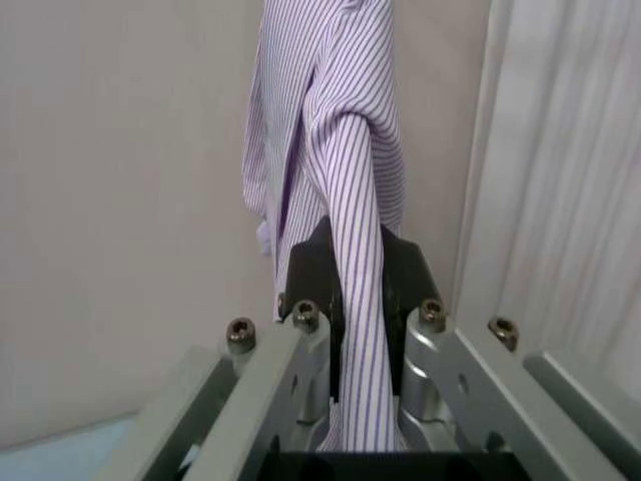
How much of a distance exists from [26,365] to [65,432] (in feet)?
0.491

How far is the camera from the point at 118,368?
26.20 inches

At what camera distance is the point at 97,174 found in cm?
52.1

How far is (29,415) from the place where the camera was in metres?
0.644

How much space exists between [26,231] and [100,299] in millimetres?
140

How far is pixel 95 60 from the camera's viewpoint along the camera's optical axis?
0.475m

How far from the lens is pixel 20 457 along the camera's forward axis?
0.657 m

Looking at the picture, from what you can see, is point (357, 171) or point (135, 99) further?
point (135, 99)

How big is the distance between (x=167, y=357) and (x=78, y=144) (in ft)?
1.155

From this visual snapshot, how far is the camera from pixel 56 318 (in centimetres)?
59.2

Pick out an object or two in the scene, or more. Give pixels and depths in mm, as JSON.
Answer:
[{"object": "striped shirt", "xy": [331, 110], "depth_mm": 129}]

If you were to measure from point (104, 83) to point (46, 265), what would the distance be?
26.3 cm

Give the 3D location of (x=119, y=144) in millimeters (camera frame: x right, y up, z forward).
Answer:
(-316, 118, 514)

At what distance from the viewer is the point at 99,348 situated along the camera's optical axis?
2.098 ft

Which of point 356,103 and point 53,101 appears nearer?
point 356,103

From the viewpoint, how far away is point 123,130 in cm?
51.0

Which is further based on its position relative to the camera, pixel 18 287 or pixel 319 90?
pixel 18 287

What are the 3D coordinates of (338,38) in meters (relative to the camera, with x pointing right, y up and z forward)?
(0.009, 0.065, 0.138)
